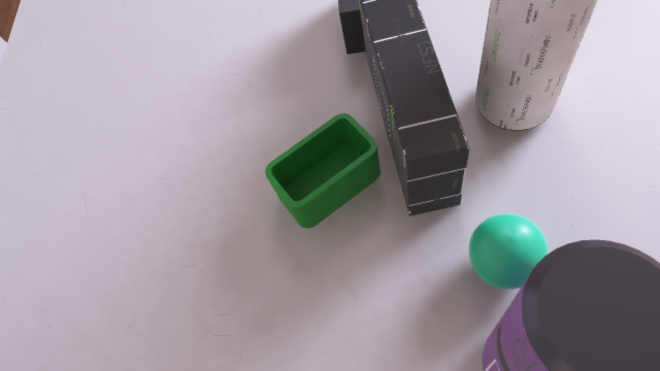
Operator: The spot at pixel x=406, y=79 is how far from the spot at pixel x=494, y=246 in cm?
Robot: 10 cm.
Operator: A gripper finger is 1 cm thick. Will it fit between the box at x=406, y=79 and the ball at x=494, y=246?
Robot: Yes.
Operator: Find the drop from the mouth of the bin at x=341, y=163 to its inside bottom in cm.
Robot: 3 cm.
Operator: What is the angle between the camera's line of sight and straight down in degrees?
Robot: 28°.
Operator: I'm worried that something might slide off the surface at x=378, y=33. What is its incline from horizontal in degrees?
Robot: 0°.
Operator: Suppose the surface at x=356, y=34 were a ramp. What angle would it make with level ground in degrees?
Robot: 90°.
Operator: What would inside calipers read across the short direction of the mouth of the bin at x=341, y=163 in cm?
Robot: 3 cm.
